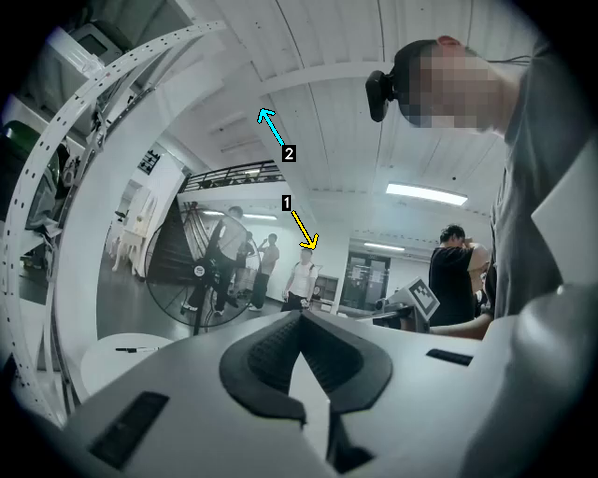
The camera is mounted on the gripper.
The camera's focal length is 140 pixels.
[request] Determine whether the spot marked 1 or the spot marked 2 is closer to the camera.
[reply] the spot marked 2
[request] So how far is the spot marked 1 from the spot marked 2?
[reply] 9.9 ft
